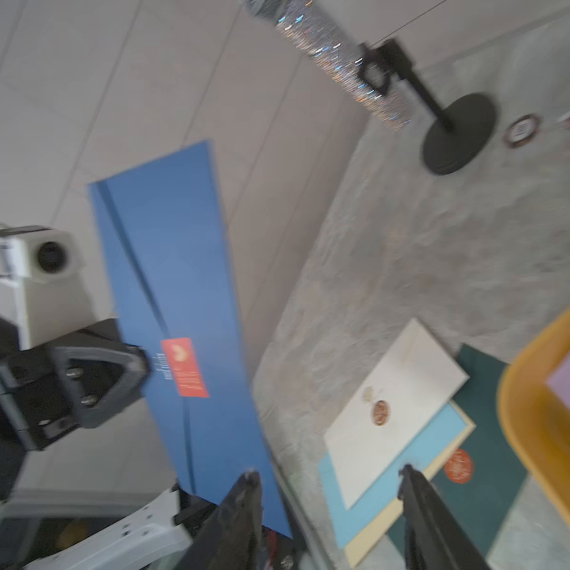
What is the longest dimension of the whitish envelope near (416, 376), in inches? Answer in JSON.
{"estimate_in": 8.9}
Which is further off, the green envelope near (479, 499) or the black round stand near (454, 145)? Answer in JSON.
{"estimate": "black round stand"}
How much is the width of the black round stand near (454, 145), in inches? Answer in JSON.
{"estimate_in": 2.9}
